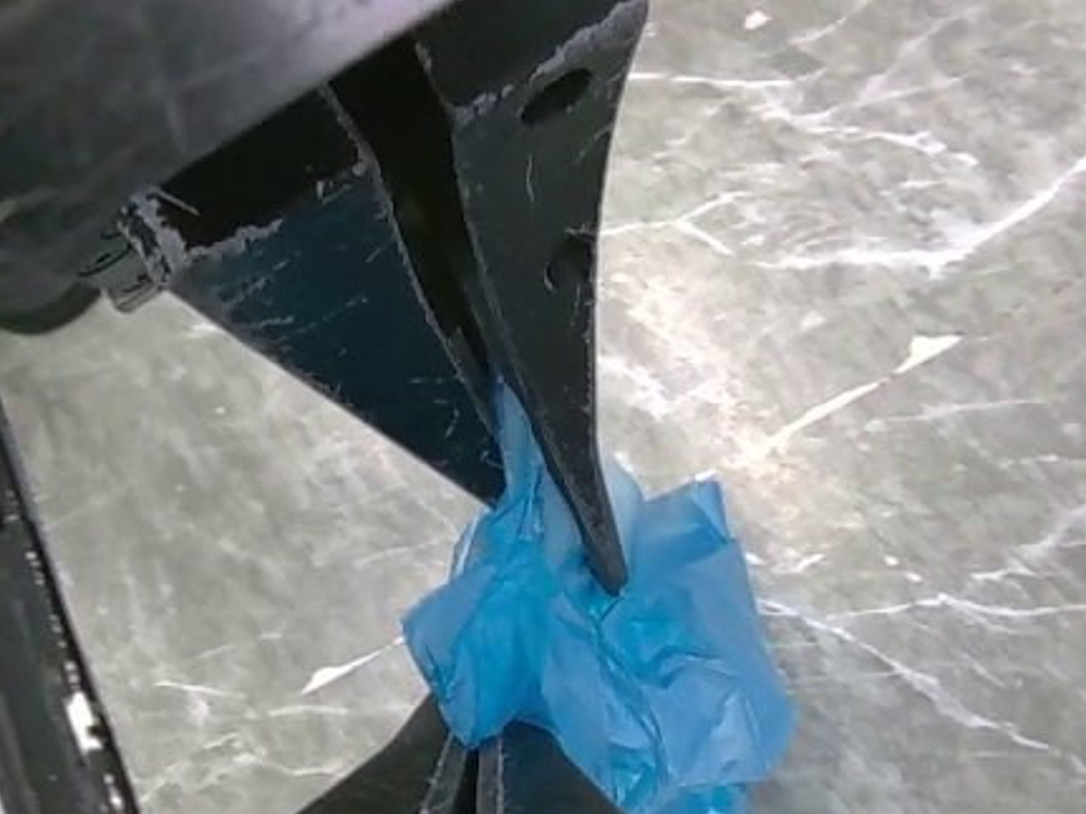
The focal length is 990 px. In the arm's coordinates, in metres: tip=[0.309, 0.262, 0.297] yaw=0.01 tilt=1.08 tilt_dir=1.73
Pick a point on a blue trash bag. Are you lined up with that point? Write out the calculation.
Blue trash bag: at (651, 679)
Going straight down, the gripper lands at: (486, 682)
Gap right in the picture ≈ 0.019 m
Gap up in the picture ≈ 0.003 m
Picture right, in the arm's axes = (cos(yaw), sin(yaw)) = (cos(0.01), sin(0.01)) = (1.000, 0.010)
Picture up, in the arm's axes = (-sin(yaw), cos(yaw)) = (-0.010, 1.000)
Move = gap right * picture right + gap up * picture up = 0.019 * (1.000, 0.010) + 0.003 * (-0.010, 1.000) = (0.019, 0.003) m
Target = tip + move = (0.309, 0.262) + (0.019, 0.003) = (0.328, 0.265) m
Distance to move = sqrt(0.019^2 + 0.003^2) = 0.019 m
Lined up (within 0.02 m)? 0.019 < 0.02, so yes
